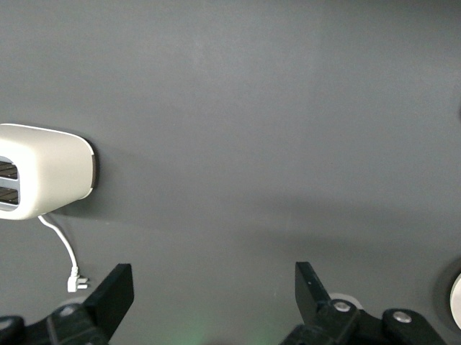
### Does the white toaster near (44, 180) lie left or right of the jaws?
left

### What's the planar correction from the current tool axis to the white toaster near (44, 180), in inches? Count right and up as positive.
(-11.3, 1.2)

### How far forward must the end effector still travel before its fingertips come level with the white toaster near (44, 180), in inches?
10.8

